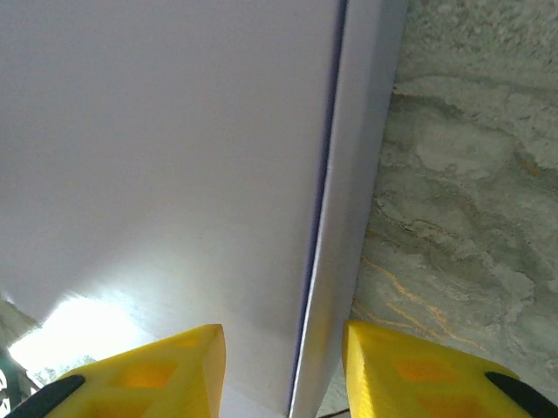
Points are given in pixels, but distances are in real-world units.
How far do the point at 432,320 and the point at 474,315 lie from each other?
1.3cm

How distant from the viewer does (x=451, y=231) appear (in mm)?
106

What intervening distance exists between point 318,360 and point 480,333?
0.178 feet

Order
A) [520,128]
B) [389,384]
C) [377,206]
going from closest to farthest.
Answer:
[389,384] → [520,128] → [377,206]

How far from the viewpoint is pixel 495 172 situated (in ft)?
0.315

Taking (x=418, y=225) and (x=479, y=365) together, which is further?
(x=418, y=225)

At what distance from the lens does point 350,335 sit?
8.3cm

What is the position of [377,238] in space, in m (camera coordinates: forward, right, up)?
(0.118, 0.034, -0.010)

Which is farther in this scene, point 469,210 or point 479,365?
point 469,210

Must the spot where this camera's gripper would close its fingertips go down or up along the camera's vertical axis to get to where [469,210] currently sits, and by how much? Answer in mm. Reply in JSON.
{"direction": "up", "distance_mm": 35}

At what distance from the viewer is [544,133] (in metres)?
0.088

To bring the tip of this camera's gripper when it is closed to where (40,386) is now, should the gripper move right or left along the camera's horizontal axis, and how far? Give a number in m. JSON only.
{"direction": "left", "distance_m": 0.218}

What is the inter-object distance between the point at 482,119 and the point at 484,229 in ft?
0.106

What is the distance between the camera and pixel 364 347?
0.246ft

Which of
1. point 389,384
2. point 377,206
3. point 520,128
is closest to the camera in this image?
point 389,384

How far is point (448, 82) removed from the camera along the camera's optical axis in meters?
0.096

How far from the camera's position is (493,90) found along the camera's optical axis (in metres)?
0.091

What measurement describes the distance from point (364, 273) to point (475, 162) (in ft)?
0.171

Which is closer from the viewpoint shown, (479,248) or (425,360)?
(425,360)

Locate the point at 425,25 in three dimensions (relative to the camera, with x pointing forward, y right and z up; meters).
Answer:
(0.095, 0.041, 0.052)

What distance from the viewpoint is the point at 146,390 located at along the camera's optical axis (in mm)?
60

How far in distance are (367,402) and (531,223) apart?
69 millimetres

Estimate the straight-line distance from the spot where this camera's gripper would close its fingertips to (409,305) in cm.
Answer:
5.1

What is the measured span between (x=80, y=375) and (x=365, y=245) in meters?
0.091

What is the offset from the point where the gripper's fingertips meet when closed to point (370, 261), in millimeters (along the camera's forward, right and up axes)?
(28, 31, 17)

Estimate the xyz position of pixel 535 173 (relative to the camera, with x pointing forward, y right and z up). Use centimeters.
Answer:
(9.2, 6.9, 1.0)

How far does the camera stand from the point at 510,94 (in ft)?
0.294
